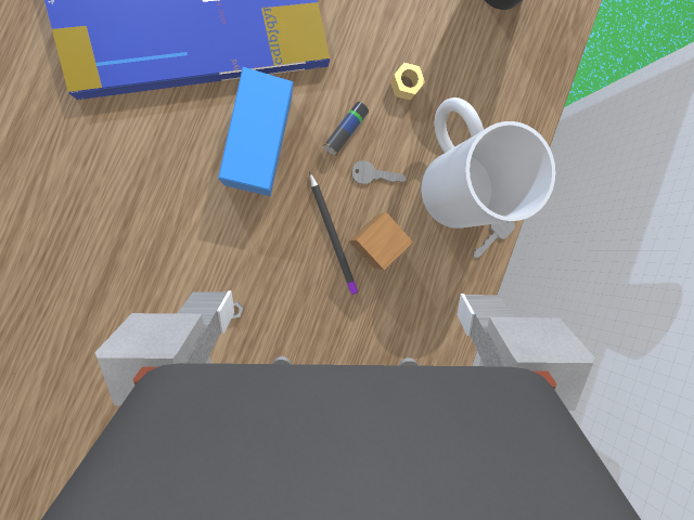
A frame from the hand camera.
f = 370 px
Input: Are the camera and the key located at x=372, y=173 separated by more than 190 mm? Return JSON.
Output: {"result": true}
Input: The spot at x=384, y=53 — depth in mm? Return JSON.
Output: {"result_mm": 342}
Input: The pen located at x=333, y=235: more than 200 mm from the lens or not? Return JSON.
Output: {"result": true}
Input: Checking: how far is the mug located at x=496, y=171 from my camera right now in mm? Return JSON.
Output: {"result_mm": 346}
